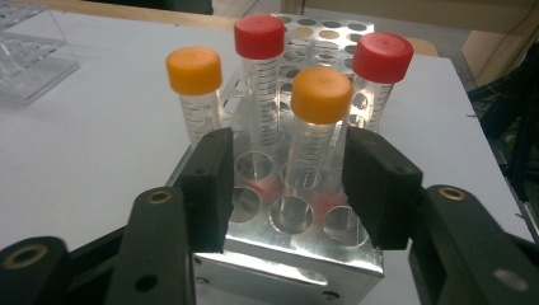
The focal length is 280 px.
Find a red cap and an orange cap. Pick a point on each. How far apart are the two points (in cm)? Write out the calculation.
Red cap: at (258, 28), depth ≈ 11.0 cm
Orange cap: at (193, 62), depth ≈ 10.3 cm
Gap in the image plane ≈ 2.9 cm
Depth gap = 11.0 - 10.3 = 0.7 cm
Distance = √(gap in the image plane² + depth gap²) = √(2.9² + 0.7²) = 3.0 cm
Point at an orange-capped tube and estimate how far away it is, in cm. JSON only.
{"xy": [322, 85], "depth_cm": 9.5}
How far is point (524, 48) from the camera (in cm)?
127.8
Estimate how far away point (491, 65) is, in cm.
144.6
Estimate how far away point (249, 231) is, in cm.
11.8
